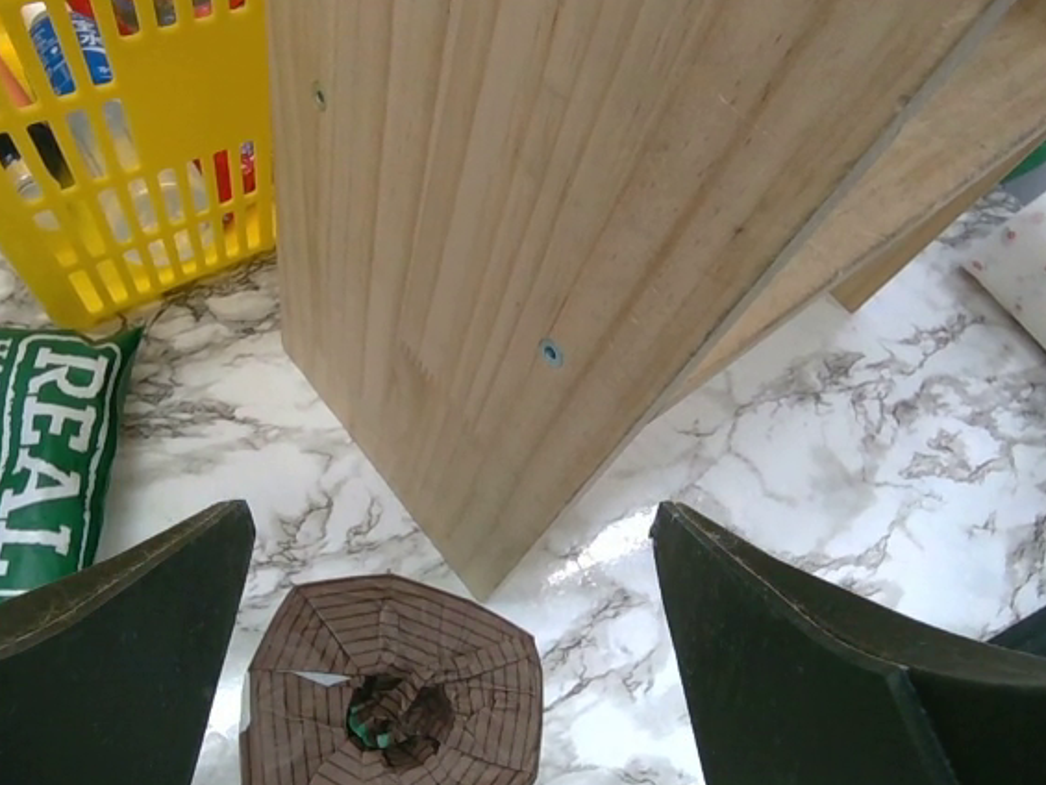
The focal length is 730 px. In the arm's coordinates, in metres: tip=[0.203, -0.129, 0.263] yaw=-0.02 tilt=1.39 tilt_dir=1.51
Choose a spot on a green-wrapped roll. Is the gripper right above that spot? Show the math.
Green-wrapped roll: at (393, 719)
Spot straight below the gripper: (387, 661)
Gap right in the picture: about 0.003 m
Gap up in the picture: about -0.020 m
Picture right, in the arm's axes = (cos(yaw), sin(yaw)) = (cos(-0.02), sin(-0.02)) = (1.000, -0.020)
Picture up, in the arm's axes = (-sin(yaw), cos(yaw)) = (0.020, 1.000)
Move = gap right * picture right + gap up * picture up = 0.003 * (1.000, -0.020) + (-0.020) * (0.020, 1.000) = (0.003, -0.020) m
New position = tip + move = (0.203, -0.129) + (0.003, -0.020) = (0.206, -0.149) m
Distance to move = sqrt(0.003^2 + (-0.020)^2) = 0.02022 m
Lined up (within 0.02 m)? 0.02022 >= 0.02, so no
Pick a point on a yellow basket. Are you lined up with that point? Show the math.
Yellow basket: at (108, 161)
Spot straight below the gripper: (387, 661)
Gap right in the picture: about -0.141 m
Gap up in the picture: about 0.206 m
Picture right, in the arm's axes = (cos(yaw), sin(yaw)) = (cos(-0.02), sin(-0.02)) = (1.000, -0.020)
Picture up, in the arm's axes = (-sin(yaw), cos(yaw)) = (0.020, 1.000)
Move = gap right * picture right + gap up * picture up = -0.141 * (1.000, -0.020) + 0.206 * (0.020, 1.000) = (-0.137, 0.209) m
New position = tip + move = (0.203, -0.129) + (-0.137, 0.209) = (0.066, 0.080) m
Distance to move = sqrt((-0.137)^2 + 0.209^2) = 0.250 m
Lined up (within 0.02 m)? 0.250 >= 0.02, so no
